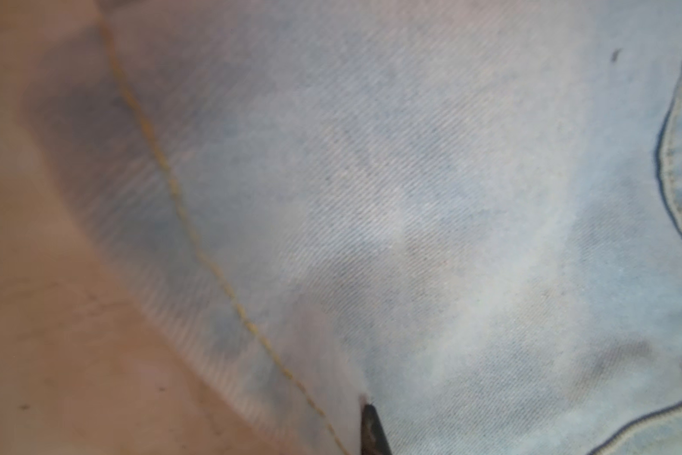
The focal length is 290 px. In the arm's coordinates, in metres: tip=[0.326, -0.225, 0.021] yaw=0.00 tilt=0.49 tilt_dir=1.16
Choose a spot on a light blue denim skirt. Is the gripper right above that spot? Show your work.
Light blue denim skirt: at (440, 224)
Going straight down, the gripper lands at: (357, 417)
Gap right in the image ≈ 0.022 m
Gap up in the image ≈ 0.058 m
Image right, in the arm's axes = (cos(yaw), sin(yaw)) = (cos(0.00), sin(0.00)) = (1.000, 0.000)
Image up, in the arm's axes = (-sin(yaw), cos(yaw)) = (0.000, 1.000)
Move = gap right × image right + gap up × image up = 0.022 × (1.000, 0.000) + 0.058 × (0.000, 1.000) = (0.022, 0.058) m
New position = tip + move = (0.326, -0.225) + (0.022, 0.058) = (0.348, -0.167) m
Distance to move = √(0.022² + 0.058²) = 0.062 m
Lined up (within 0.02 m)? 0.062 ≥ 0.02, so no
